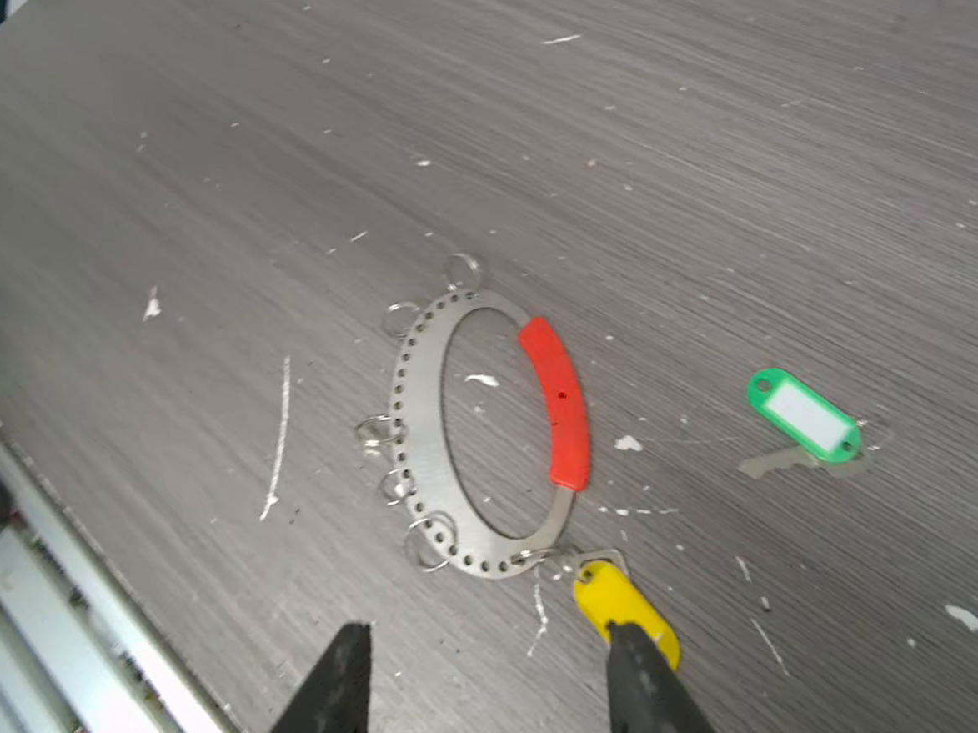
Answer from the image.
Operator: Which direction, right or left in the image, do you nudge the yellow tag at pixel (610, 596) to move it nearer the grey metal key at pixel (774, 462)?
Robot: Right
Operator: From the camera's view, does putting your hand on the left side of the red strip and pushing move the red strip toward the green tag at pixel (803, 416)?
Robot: Yes
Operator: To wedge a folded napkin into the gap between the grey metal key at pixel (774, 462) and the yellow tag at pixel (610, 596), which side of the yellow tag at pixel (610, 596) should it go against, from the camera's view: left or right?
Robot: Right
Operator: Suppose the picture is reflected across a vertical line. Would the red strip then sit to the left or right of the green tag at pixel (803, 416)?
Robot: Right
